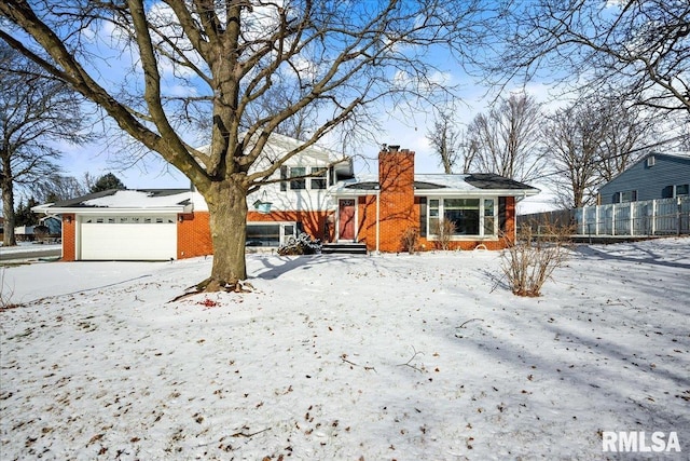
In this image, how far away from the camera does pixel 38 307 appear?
621 centimetres

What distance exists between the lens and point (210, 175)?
6312mm

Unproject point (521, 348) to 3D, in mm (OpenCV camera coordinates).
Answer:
(2056, 1370, 3818)

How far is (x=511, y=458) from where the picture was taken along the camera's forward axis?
2088 mm

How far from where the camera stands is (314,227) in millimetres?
16359

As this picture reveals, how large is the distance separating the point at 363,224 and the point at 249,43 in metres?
10.4

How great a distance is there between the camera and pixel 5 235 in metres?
27.2

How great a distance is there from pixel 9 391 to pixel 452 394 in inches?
162

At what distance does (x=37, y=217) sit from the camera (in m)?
39.2

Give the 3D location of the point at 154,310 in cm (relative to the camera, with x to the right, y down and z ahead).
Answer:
(-322, 135, 555)

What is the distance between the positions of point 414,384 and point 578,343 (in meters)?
2.25

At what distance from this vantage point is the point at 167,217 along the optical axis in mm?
16672

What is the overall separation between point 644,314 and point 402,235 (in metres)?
10.5

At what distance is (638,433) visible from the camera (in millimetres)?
2254

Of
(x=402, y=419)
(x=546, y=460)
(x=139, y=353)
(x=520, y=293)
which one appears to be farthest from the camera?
(x=520, y=293)

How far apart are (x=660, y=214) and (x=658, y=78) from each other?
48.4 feet

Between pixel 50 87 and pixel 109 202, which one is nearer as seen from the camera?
pixel 50 87

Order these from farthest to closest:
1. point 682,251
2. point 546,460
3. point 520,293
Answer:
point 682,251 → point 520,293 → point 546,460

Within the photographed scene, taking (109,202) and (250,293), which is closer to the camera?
(250,293)

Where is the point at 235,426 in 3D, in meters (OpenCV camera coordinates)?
(-0.83, 1.49, 2.49)

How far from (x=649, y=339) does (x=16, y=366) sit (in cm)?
722

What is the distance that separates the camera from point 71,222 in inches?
650

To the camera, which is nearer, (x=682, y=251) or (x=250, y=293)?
(x=250, y=293)
